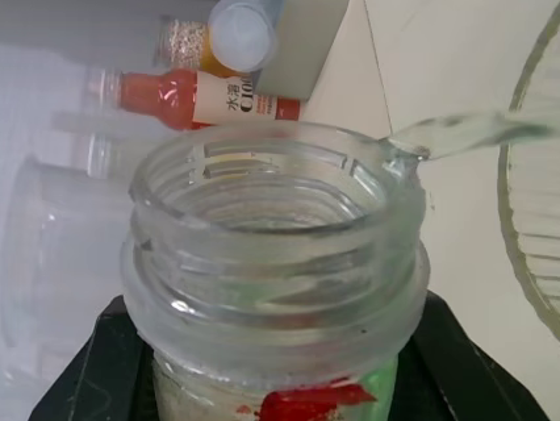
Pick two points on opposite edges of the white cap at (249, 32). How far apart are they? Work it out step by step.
Physical size ≈ 5.2 cm
Edge pixels: (210, 32), (274, 32)
Apparent size = 274 - 210 = 64 px
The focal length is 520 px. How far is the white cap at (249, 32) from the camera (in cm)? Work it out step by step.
Depth = focal length × physical size / apparent size = 520 × 5.2 / 64 = 42.2 cm
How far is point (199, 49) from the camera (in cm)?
56.3
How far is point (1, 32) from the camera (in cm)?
78.4
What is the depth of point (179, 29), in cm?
56.2
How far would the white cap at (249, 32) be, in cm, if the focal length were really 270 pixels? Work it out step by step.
Depth = focal length × physical size / apparent size = 270 × 5.2 / 64 = 21.9 cm
